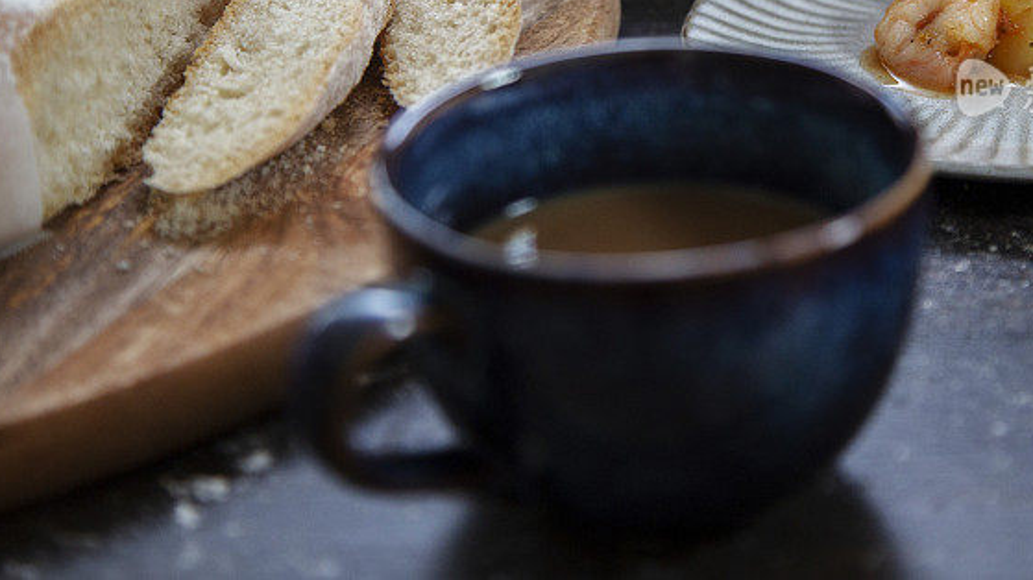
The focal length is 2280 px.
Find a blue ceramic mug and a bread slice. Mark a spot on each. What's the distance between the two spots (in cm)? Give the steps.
Blue ceramic mug: pixel (631, 324), depth ≈ 44.0 cm
Bread slice: pixel (278, 54), depth ≈ 62.0 cm
Offset in the image plane ≈ 11.0 cm
Depth offset = 62.0 − 44.0 = 18.0 cm
Total distance = √(offset in the image plane² + depth offset²) = √(11.0² + 18.0²) = 21.1 cm
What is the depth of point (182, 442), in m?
0.518
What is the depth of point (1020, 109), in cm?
61.7
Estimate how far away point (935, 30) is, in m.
0.641
